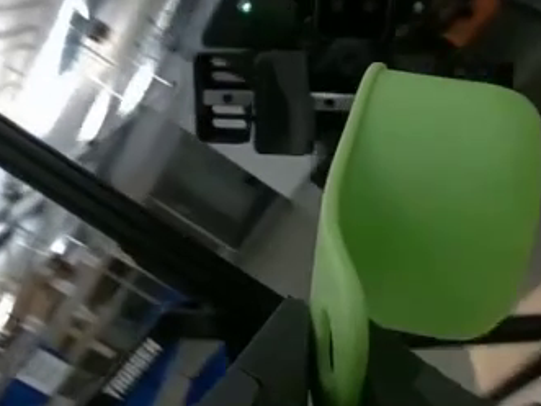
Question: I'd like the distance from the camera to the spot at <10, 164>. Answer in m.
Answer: 0.49 m.

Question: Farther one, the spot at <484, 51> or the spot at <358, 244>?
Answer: The spot at <484, 51>.

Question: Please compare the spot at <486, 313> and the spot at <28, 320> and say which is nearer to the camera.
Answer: The spot at <486, 313>.

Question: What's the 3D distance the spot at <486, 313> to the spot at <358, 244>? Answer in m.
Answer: 0.04 m.

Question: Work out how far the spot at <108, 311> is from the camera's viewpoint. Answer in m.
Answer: 3.59 m.

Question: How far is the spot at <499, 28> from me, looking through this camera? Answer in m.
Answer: 3.13 m.

